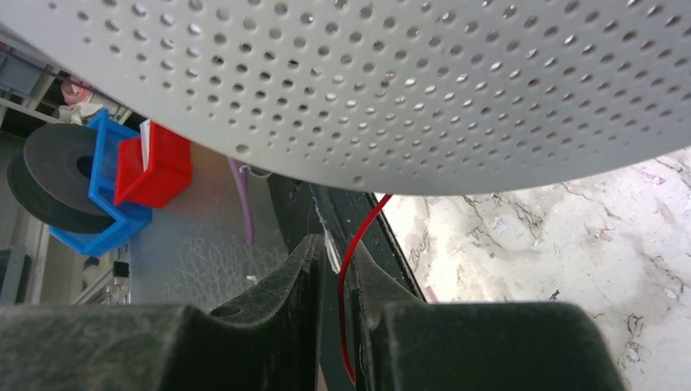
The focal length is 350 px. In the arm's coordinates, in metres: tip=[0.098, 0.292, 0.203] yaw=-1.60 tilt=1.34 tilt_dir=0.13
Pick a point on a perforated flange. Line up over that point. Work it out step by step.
Perforated flange: pixel (413, 97)
Spot straight below the gripper: (475, 295)
Offset right in the image ≈ 0.065 m (as if seen from straight overhead; perspective puts the point's pixel left of the landing spot)
Offset up in the image ≈ 0.006 m
Image right, in the arm's axes = (cos(yaw), sin(yaw)) = (cos(-1.60), sin(-1.60)) = (-0.029, -1.000)
Image up, in the arm's axes = (-sin(yaw), cos(yaw)) = (1.000, -0.029)
Move = offset right × image right + offset up × image up = 0.065 × (-0.029, -1.000) + 0.006 × (1.000, -0.029) = (0.004, -0.065) m
New position = tip + move = (0.098, 0.292) + (0.004, -0.065) = (0.102, 0.227) m
Length of the move = √(0.004² + (-0.065)²) = 0.065 m
Lined up already (within 0.02 m)? 0.065 ≥ 0.02, so no
